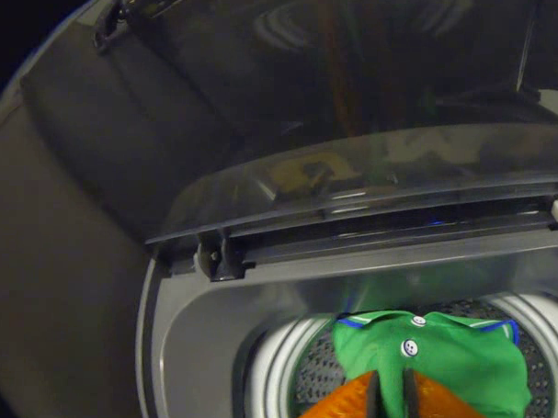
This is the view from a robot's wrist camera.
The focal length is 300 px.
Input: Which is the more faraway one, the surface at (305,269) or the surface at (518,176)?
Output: surface at (305,269)
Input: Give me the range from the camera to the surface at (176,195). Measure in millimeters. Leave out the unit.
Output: 202
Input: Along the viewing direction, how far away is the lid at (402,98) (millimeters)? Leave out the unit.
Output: 120
